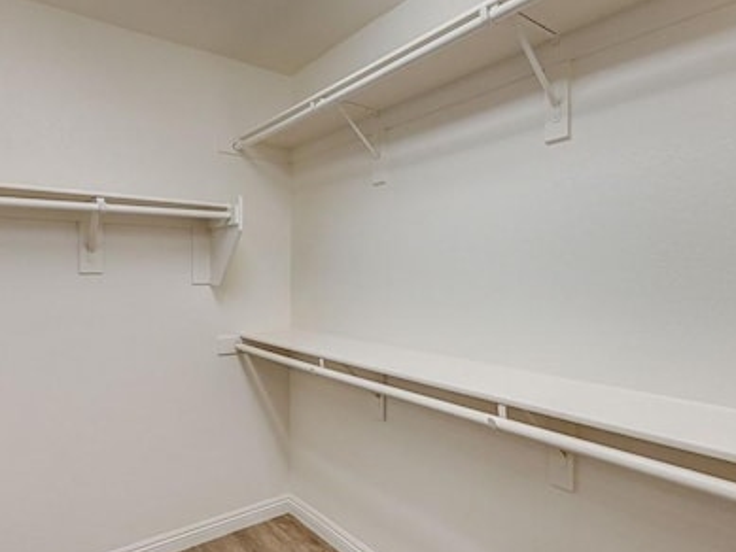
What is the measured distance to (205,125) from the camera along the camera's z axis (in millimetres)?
2466

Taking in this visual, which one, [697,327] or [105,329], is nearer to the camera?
[697,327]

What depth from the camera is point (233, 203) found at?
2.49 m

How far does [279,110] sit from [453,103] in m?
1.29

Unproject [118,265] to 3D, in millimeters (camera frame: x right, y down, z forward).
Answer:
(-1044, -44, 2260)

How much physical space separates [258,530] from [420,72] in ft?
7.41

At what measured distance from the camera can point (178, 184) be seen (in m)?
2.40

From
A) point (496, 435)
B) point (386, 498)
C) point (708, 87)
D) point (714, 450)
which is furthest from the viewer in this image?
point (386, 498)

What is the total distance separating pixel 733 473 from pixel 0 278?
7.99 ft

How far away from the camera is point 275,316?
266 cm

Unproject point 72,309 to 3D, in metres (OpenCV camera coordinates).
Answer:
(-1.17, 0.14, 2.17)

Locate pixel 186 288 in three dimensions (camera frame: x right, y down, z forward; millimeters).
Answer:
(-825, 58, 2421)

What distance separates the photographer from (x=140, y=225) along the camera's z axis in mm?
2308

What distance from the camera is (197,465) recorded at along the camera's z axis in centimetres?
244

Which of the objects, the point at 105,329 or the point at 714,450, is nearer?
the point at 714,450

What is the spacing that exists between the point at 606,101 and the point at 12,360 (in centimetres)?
229

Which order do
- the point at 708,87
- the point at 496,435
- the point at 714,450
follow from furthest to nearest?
the point at 496,435
the point at 708,87
the point at 714,450

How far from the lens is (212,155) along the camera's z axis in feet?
8.15

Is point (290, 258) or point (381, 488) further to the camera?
point (290, 258)

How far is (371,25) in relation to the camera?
81.4 inches

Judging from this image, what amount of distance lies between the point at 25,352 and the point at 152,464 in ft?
2.30

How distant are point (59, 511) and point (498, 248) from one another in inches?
80.8

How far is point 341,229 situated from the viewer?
7.48 feet
